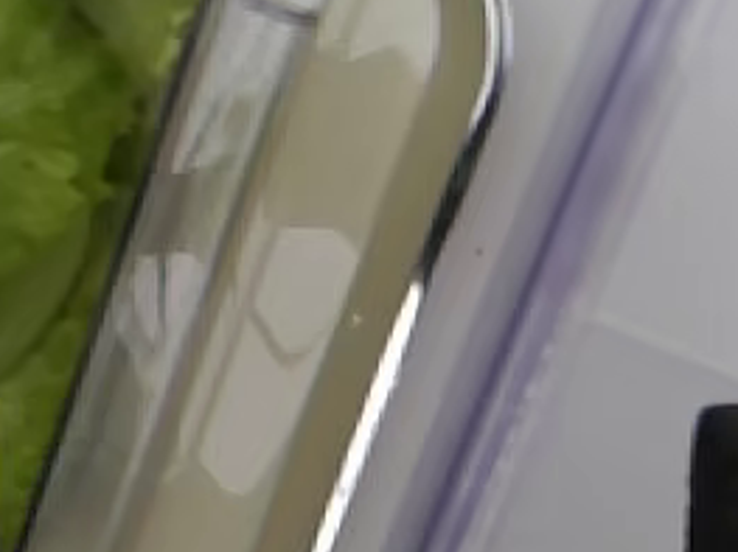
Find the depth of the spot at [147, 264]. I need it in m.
0.193
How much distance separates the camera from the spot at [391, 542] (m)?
0.239
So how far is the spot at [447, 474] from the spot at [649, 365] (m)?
0.038
